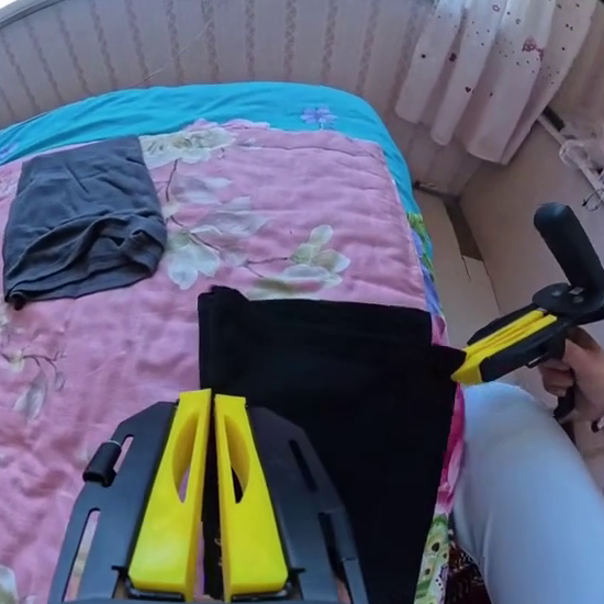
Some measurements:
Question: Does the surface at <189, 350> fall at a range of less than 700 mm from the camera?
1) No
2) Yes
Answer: 2

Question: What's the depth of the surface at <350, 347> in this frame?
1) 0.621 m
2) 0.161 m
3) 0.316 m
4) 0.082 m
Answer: 3

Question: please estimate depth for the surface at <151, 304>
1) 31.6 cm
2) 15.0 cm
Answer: 1

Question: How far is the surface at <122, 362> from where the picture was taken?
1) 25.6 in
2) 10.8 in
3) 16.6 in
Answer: 2

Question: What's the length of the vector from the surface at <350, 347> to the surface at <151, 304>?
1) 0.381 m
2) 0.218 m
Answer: 2

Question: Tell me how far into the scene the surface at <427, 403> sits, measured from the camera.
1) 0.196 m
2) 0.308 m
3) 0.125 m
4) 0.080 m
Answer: 2

